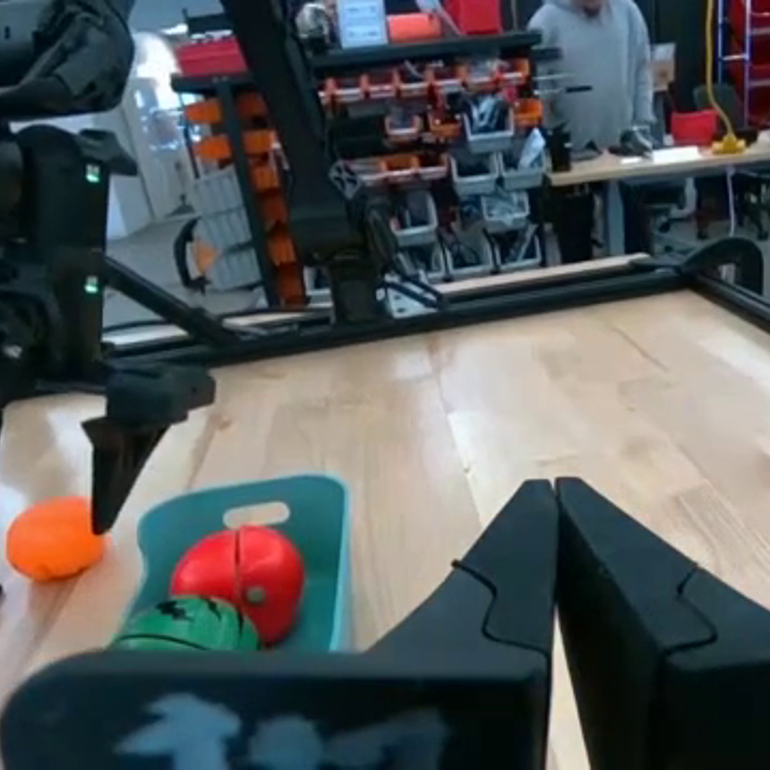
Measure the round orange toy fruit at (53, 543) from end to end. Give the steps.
Real size ≈ 4.7 cm
Opposite edges: (37, 503), (67, 576)
Size in the image = sqrt((67 - 37)^2 + (576 - 503)^2) = 79 px
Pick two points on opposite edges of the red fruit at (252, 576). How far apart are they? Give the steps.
Real size ≈ 5.3 cm
Opposite edges: (195, 547), (297, 600)
Size in the image = sqrt((297 - 195)^2 + (600 - 547)^2) = 115 px
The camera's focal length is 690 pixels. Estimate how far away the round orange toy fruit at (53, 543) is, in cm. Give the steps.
Depth = focal length * real size / size in the image = 690 * 4.7 / 79 = 41.1 cm
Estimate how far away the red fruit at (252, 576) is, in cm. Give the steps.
Depth = focal length * real size / size in the image = 690 * 5.3 / 115 = 31.8 cm
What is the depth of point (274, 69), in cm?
58.5
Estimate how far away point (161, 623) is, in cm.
26.6
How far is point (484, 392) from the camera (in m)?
0.58
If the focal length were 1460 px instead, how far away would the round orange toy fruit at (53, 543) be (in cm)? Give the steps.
Depth = focal length * real size / size in the image = 1460 * 4.7 / 79 = 86.9 cm
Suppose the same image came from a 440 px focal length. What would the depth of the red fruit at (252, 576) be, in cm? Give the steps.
Depth = focal length * real size / size in the image = 440 * 5.3 / 115 = 20.3 cm
